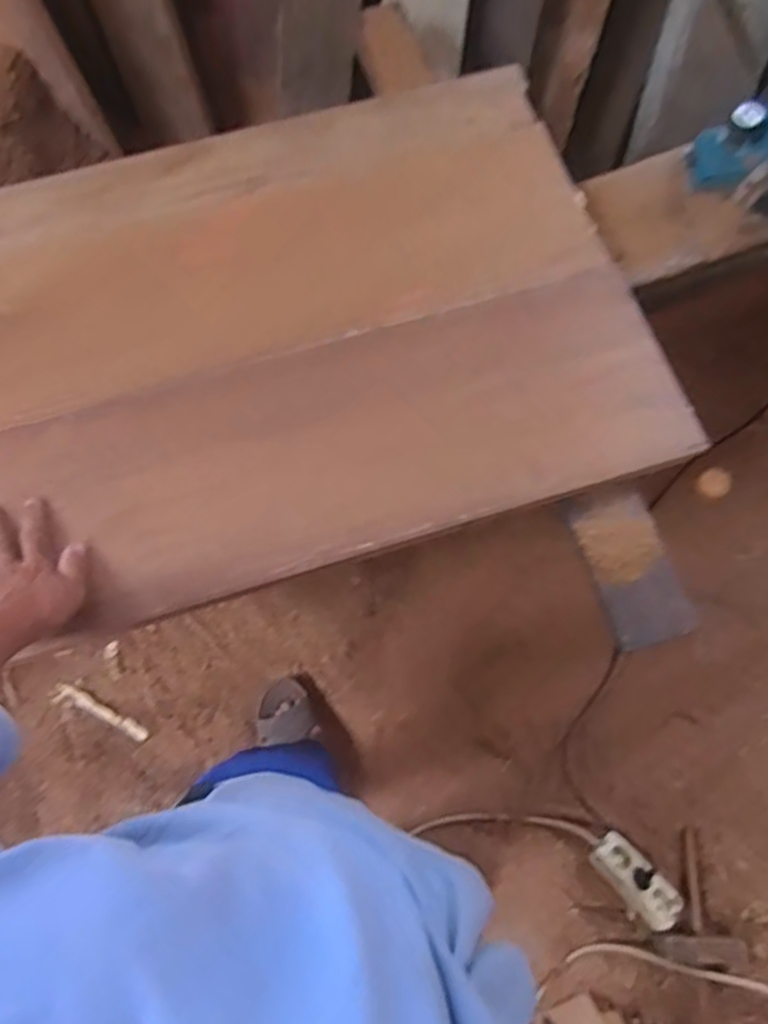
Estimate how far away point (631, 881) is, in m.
1.215
